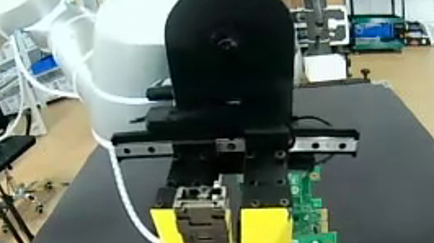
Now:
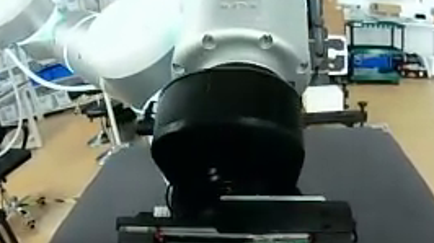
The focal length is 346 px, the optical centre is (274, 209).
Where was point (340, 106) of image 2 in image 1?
[343, 75]
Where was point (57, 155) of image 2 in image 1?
[62, 141]
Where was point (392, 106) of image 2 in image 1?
[396, 74]
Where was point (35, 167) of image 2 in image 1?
[40, 153]
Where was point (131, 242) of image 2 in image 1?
moved
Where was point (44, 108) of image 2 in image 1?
[47, 95]
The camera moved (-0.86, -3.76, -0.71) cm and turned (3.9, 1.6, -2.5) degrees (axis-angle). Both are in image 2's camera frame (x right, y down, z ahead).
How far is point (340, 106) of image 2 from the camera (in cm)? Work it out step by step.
Same point in image 1: (343, 75)
Lens distortion: too large to triangulate
Depth by eye ≈ 196.7 cm
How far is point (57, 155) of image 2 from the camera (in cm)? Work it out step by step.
Same point in image 1: (62, 141)
Lens distortion: too large to triangulate
Depth by eye ≈ 275.1 cm
